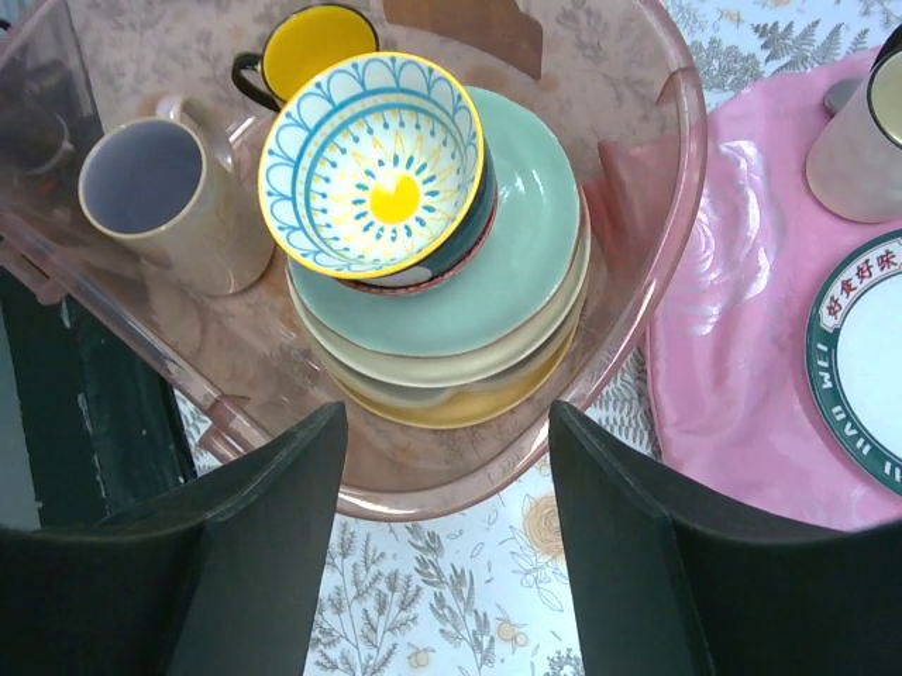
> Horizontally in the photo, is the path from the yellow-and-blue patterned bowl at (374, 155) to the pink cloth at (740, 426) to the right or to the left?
right
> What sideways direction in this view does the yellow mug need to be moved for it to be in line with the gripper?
right
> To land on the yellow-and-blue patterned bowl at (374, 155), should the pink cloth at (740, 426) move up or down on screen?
up
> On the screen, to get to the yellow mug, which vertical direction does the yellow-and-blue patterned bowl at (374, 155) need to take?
up
